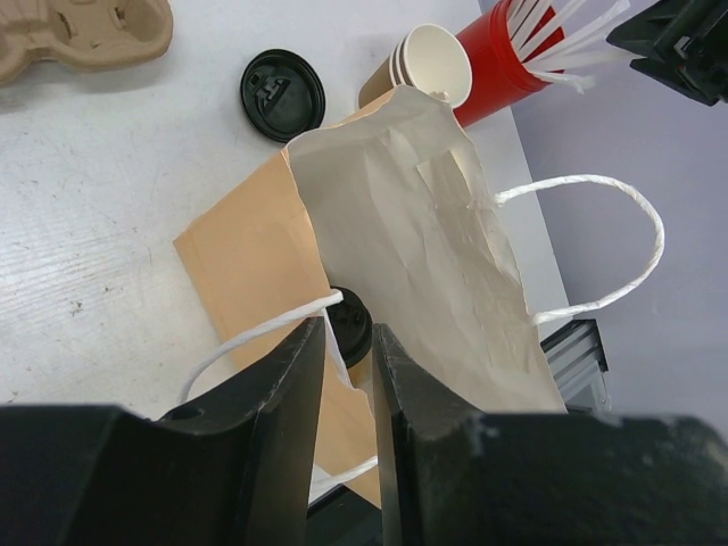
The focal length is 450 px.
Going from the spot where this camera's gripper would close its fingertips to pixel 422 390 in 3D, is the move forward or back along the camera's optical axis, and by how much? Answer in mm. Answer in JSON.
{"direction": "back", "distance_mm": 63}

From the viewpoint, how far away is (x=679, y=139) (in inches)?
22.66

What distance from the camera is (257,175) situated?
21.1 centimetres

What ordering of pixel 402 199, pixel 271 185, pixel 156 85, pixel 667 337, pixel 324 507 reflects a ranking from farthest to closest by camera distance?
pixel 667 337 → pixel 324 507 → pixel 156 85 → pixel 402 199 → pixel 271 185

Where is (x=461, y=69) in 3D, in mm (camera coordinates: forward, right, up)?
(465, 104, 218)

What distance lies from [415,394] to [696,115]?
26.09 inches

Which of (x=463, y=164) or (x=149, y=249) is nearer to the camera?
(x=463, y=164)

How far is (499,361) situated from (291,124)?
0.325m

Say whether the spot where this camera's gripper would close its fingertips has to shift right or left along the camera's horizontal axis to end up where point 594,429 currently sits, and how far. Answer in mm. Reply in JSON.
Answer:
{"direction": "right", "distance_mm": 22}

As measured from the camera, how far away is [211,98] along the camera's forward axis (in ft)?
1.442

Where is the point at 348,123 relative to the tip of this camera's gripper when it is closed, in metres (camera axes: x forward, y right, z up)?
(0.060, -0.001, 0.090)

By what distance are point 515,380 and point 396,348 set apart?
8.12 inches

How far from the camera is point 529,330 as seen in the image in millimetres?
265

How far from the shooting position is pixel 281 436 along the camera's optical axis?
0.256ft

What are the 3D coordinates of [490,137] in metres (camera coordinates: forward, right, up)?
(0.652, 0.189, 0.206)

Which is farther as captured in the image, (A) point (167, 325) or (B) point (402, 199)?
(A) point (167, 325)

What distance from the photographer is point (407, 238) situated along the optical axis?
1.092ft

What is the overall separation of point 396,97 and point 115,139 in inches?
11.44

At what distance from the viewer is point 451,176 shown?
10.52 inches

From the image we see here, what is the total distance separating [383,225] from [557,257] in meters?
0.522

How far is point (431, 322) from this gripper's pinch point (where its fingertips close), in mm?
210

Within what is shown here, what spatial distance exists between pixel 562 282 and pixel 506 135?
24.8 cm

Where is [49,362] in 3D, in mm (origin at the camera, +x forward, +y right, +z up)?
(352, -249, -67)

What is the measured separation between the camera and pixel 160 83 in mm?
415

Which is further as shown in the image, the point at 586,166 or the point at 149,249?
the point at 586,166

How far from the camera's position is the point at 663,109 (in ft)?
1.900

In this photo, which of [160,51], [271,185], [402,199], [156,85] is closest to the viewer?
[271,185]
